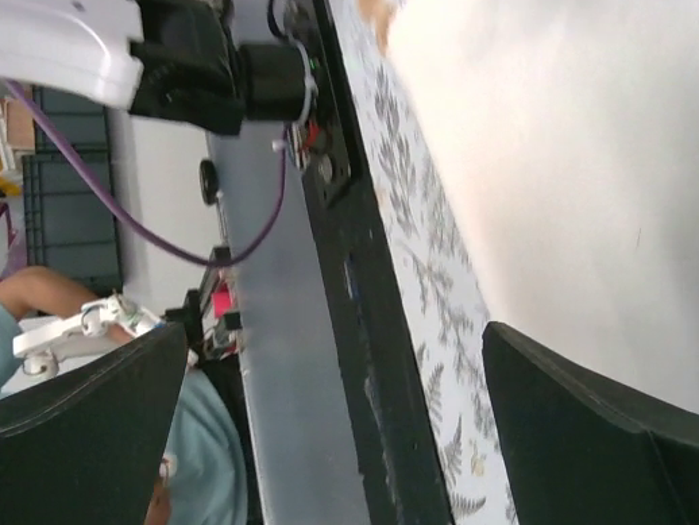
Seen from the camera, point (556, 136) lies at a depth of 0.210 m.
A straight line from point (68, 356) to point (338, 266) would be 0.792 m long.
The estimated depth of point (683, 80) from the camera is 0.160 m.
